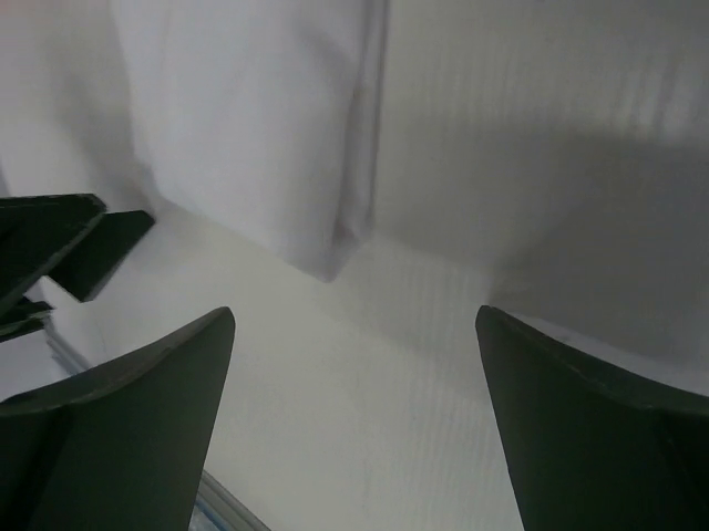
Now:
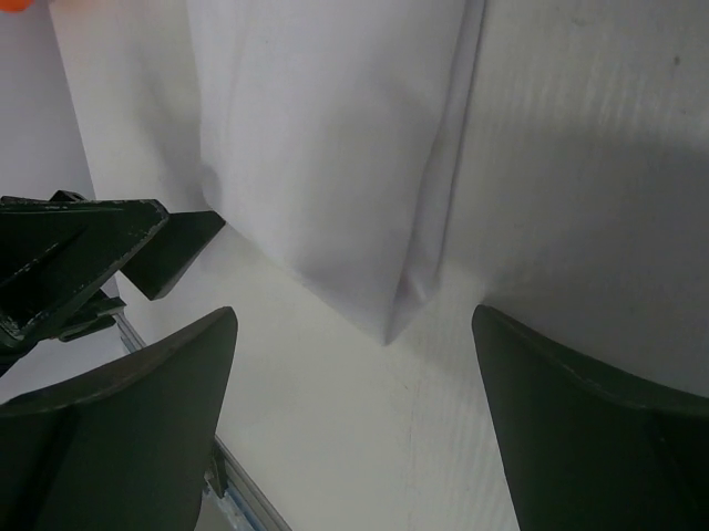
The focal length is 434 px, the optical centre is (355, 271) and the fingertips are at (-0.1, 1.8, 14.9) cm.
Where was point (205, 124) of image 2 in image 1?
[136, 111]
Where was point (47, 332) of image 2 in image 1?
out of view
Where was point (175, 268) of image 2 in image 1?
[105, 269]
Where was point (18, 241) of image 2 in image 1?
out of view
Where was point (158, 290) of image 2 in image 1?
[88, 291]
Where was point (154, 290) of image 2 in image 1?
[83, 291]
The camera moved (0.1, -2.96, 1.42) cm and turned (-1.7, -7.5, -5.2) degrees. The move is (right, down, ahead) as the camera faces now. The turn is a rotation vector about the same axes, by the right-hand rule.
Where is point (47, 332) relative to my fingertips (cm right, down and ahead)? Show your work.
Same point in image 1: out of view, so can't triangulate
Estimated depth ≈ 19.9 cm
Right of the camera ≈ -14.4 cm
Down from the camera ≈ 2.8 cm
From the fingertips = (right, down, depth) - fingertips = (-14.4, 2.8, 19.9) - (-0.1, 1.8, 14.9) = (-14.3, 1.0, 5.0) cm
Would the fingertips close on that exact spot? no
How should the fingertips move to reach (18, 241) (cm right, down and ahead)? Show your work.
Same point in image 1: out of view, so can't triangulate
Estimated depth ≈ 19.7 cm
Right of the camera ≈ -15.5 cm
Down from the camera ≈ -1.4 cm
From the fingertips = (right, down, depth) - fingertips = (-15.5, -1.4, 19.7) - (-0.1, 1.8, 14.9) = (-15.4, -3.2, 4.8) cm
Would the fingertips close on that exact spot? no
